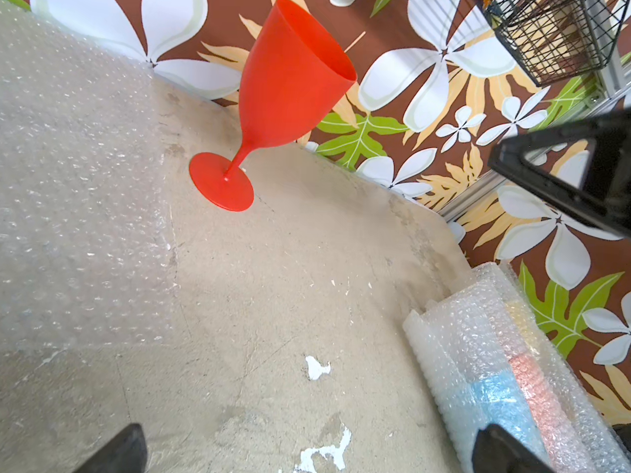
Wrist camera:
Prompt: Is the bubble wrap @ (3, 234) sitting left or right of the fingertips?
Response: Left.

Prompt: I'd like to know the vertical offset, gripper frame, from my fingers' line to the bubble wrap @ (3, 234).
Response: Up 0.5 cm.

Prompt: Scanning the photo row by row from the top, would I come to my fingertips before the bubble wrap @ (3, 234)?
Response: No.

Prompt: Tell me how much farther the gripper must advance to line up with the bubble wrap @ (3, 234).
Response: Around 12.6 cm.

